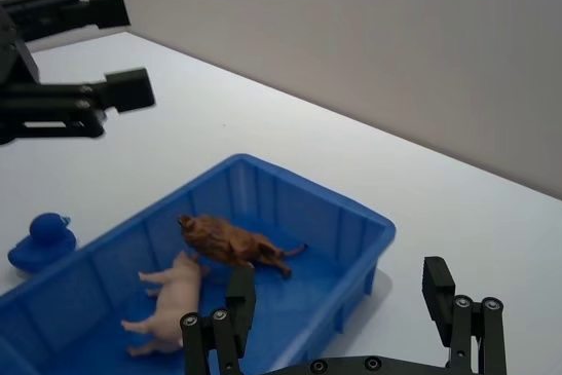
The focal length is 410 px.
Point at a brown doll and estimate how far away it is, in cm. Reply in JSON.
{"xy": [231, 242], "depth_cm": 32.8}
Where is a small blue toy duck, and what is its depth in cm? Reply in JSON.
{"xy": [41, 240], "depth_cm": 35.2}
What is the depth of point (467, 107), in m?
0.51
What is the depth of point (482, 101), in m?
0.50
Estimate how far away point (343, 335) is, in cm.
32.5
